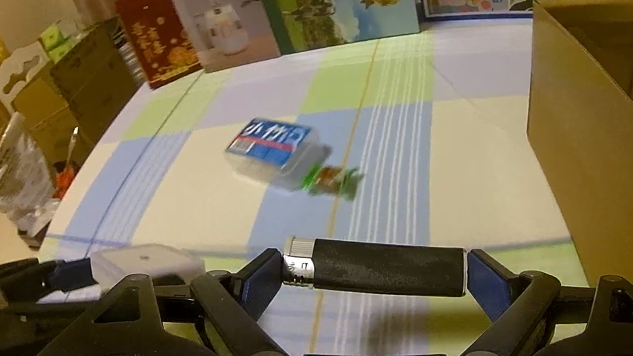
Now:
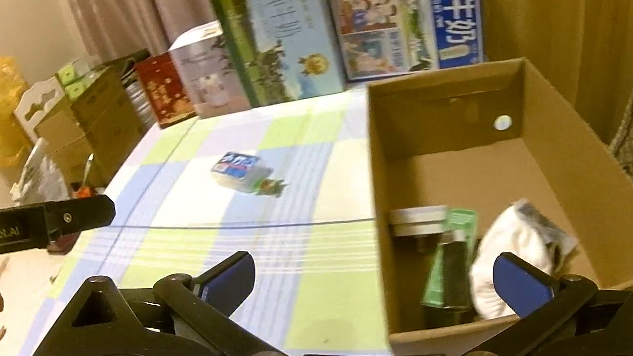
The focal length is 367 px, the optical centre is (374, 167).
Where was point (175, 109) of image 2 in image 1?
[170, 61]
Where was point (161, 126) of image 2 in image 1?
[152, 86]
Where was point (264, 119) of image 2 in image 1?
[304, 69]
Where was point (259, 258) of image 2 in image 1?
[335, 324]
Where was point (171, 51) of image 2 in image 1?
out of view
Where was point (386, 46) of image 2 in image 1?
out of view
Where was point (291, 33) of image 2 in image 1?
out of view
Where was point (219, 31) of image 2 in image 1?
out of view
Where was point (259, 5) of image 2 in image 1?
out of view
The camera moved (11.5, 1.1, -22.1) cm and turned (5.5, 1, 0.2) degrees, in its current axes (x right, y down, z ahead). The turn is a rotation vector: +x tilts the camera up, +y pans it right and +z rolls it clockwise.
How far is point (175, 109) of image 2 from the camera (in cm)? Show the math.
Match in image 1: (170, 61)
Lens distortion: too large to triangulate
Depth by eye ≈ 73.5 cm
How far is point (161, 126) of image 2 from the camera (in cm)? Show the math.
Match in image 1: (152, 86)
Lens distortion: too large to triangulate
Depth by eye ≈ 74.6 cm
